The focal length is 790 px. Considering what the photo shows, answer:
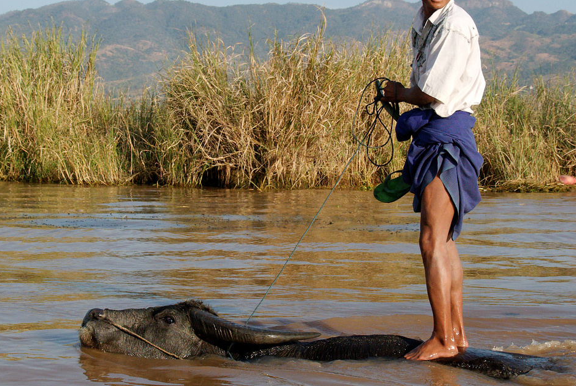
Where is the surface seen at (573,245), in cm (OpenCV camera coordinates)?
(266, 49, 724)

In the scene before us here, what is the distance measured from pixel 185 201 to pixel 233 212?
1.80 meters

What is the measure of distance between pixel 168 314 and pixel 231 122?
32.6 feet

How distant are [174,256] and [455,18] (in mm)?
3593

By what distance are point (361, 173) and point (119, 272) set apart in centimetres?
862

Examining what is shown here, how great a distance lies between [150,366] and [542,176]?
11.5 meters

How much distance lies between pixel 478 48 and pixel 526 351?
1.49 m

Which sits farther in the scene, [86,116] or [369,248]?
[86,116]

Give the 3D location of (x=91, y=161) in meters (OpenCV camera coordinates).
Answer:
(-3.44, -0.54, 14.06)

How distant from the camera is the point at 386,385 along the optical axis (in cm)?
315

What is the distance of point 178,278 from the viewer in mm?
5544

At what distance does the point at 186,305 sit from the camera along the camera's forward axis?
368 centimetres

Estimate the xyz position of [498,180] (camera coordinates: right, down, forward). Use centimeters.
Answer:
(381, -23, 1414)

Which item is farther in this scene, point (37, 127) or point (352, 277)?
point (37, 127)

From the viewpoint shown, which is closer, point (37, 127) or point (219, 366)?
point (219, 366)

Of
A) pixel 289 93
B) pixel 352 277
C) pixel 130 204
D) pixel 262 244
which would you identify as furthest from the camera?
pixel 289 93

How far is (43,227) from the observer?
8.16m

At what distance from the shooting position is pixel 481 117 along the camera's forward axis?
47.6ft

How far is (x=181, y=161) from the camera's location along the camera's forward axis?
14054 millimetres

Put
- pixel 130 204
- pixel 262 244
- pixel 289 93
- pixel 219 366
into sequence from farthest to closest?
pixel 289 93, pixel 130 204, pixel 262 244, pixel 219 366

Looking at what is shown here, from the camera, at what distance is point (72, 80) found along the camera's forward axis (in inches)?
563

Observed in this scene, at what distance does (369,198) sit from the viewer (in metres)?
12.4

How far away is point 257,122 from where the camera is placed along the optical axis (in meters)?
13.3
